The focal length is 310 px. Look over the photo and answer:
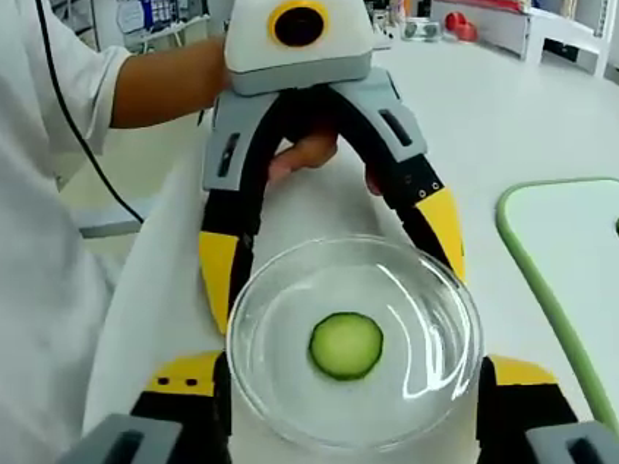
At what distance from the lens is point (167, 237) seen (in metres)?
0.199

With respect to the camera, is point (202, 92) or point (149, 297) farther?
point (202, 92)

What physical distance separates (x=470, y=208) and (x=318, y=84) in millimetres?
129

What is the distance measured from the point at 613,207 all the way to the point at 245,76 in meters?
0.290

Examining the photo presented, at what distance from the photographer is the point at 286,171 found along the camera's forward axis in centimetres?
19.0

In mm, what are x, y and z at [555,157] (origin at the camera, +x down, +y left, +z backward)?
(-72, -243, -229)

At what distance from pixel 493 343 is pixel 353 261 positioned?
81mm

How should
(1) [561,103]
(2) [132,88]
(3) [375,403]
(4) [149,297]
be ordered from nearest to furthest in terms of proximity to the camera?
1. (3) [375,403]
2. (4) [149,297]
3. (2) [132,88]
4. (1) [561,103]

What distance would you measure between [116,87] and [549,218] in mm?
394

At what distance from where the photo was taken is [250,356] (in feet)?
0.426

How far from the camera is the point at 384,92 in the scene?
157mm

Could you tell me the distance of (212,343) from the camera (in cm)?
14.0

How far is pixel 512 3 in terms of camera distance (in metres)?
0.525

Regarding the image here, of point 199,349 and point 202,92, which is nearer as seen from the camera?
point 199,349

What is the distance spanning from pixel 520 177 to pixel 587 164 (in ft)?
0.371

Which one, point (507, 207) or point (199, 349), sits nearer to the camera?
point (199, 349)

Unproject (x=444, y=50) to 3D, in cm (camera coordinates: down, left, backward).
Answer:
(-45.2, -32.1, -61.5)

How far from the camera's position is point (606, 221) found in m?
0.151

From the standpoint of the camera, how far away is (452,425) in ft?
0.319

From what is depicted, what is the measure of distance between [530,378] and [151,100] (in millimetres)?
327

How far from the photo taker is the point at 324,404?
0.370 feet

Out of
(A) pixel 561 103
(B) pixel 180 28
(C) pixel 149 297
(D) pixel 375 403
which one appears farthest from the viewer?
(B) pixel 180 28

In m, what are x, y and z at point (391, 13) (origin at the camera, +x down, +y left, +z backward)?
(-0.869, -0.295, -0.973)
